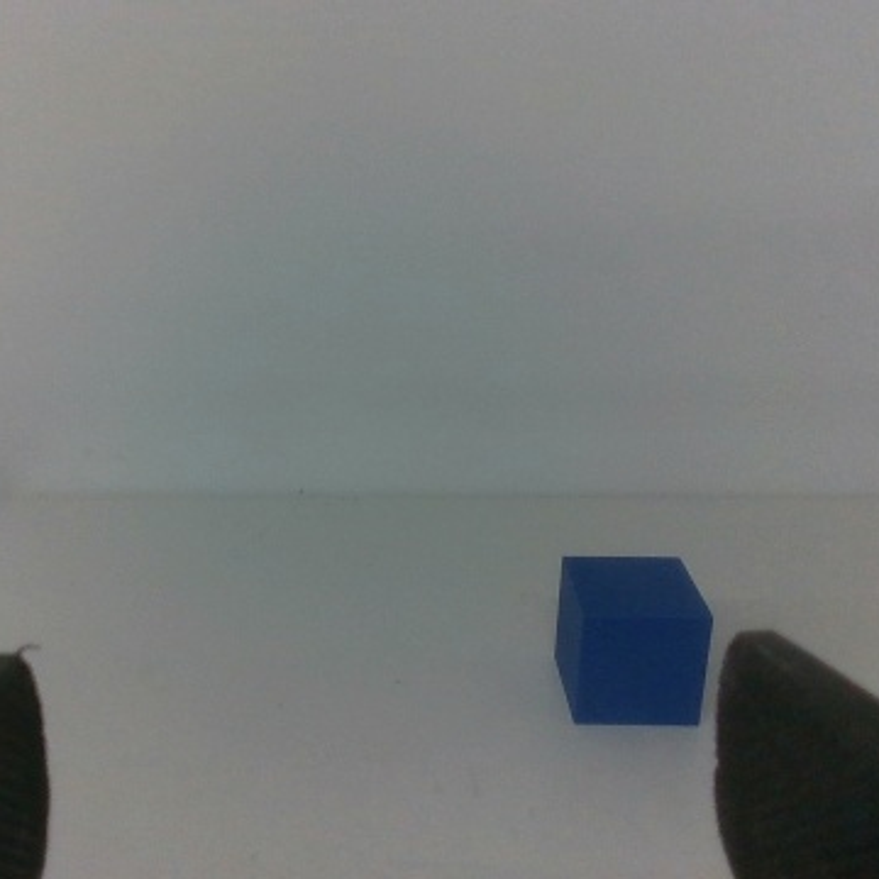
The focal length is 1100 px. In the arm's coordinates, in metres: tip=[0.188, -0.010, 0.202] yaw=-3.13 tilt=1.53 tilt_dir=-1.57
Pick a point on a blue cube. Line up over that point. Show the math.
Blue cube: at (636, 640)
Spot straight below the gripper: below the picture
Offset right in the picture ≈ 0.117 m
Offset up in the picture ≈ 0.271 m
Picture right, in the arm's axes = (cos(yaw), sin(yaw)) = (cos(-3.13), sin(-3.13)) = (-1.000, -0.012)
Picture up, in the arm's axes = (-sin(yaw), cos(yaw)) = (0.012, -1.000)
Move = offset right × picture right + offset up × picture up = 0.117 × (-1.000, -0.012) + 0.271 × (0.012, -1.000) = (-0.114, -0.272) m
New position = tip + move = (0.188, -0.010) + (-0.114, -0.272) = (0.074, -0.282) m
Length of the move = √((-0.114)² + (-0.272)²) = 0.295 m
Lined up before moving (within 0.02 m)? 0.295 ≥ 0.02, so no
